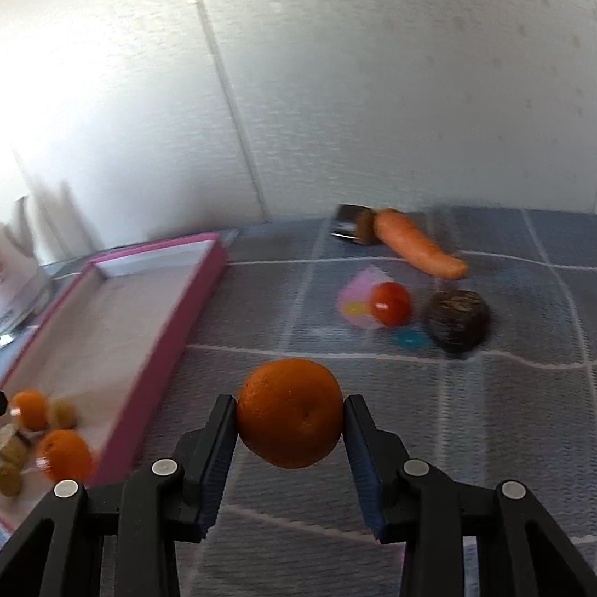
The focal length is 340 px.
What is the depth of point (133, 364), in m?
0.245
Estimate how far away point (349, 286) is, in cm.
25.3
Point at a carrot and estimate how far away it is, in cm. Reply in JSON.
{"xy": [395, 228], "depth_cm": 25.6}
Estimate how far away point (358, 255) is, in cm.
28.1
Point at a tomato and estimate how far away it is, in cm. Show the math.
Location: (389, 298)
Endpoints: (389, 281), (389, 326)
Span in pixels = 326 - 281 = 45 px
Actual span: about 2.9 cm
Depth = focal length * actual span / span in pixels = 340 * 2.9 / 45 = 21.9 cm
